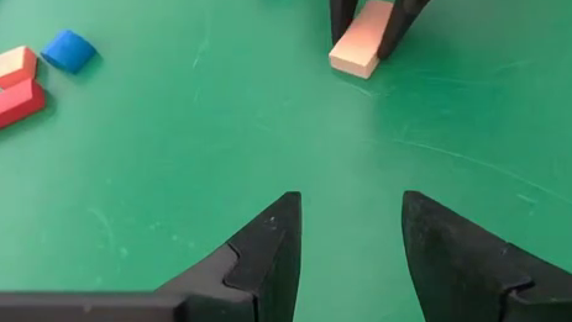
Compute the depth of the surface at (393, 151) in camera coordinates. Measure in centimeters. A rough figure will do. 24 cm
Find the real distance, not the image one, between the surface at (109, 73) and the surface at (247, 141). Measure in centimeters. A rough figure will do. 15 cm
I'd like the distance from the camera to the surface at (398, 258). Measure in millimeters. 210 mm
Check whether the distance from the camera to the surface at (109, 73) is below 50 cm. Yes
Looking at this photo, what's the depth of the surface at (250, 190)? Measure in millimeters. 255 mm
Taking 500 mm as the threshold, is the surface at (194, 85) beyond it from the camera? No
